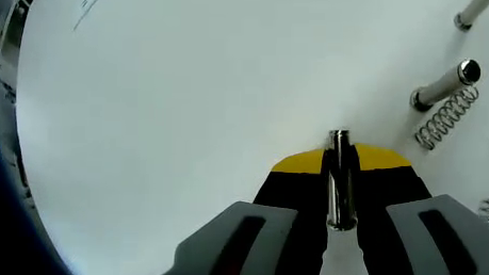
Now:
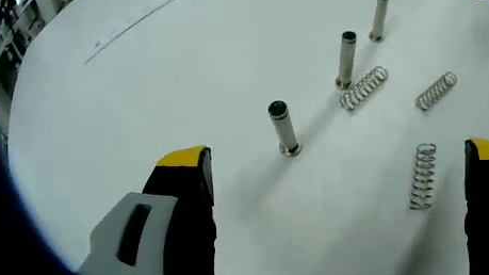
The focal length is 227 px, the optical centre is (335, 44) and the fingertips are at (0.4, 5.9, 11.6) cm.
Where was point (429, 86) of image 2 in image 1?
out of view
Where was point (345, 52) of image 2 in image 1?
[452, 80]
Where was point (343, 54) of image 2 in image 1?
[449, 81]
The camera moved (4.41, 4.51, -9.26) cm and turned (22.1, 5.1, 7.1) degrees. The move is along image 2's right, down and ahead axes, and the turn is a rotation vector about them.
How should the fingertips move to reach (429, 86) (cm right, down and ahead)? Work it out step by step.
Match in image 1: out of view, so can't triangulate
Depth by eye ≈ 20.4 cm
Right of the camera ≈ 9.1 cm
Down from the camera ≈ 4.1 cm
From the fingertips = (right, down, depth) - fingertips = (9.1, 4.1, 20.4) - (0.4, 5.9, 11.6) = (8.7, -1.8, 8.8) cm
Would the fingertips close on that exact spot? no
